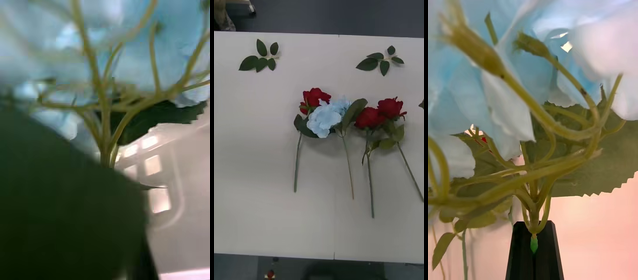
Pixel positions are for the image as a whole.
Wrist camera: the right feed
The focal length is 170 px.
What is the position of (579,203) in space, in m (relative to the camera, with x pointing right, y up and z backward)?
(0.076, -0.098, -0.267)

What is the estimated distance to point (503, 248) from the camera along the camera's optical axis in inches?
11.66

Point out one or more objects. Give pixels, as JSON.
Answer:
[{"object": "blue flower", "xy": [519, 124]}]

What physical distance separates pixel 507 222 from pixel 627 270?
0.189m

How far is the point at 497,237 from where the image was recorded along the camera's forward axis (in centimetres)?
30.3

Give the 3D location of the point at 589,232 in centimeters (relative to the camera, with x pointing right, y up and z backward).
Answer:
(8.8, -13.8, -25.5)

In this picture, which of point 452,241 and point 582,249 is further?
point 452,241

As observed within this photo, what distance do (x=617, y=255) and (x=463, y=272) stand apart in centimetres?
27.0

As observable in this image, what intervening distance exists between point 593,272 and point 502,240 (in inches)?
5.94

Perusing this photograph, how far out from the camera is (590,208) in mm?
260

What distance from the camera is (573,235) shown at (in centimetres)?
26.2

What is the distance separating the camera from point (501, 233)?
0.303 meters

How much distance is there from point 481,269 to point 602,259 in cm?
20.9

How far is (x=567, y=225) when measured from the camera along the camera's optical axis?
268 mm

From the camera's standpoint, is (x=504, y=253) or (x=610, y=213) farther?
(x=504, y=253)

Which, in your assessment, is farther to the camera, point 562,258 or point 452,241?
point 452,241

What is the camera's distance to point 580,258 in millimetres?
254

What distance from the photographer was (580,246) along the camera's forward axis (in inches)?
10.08
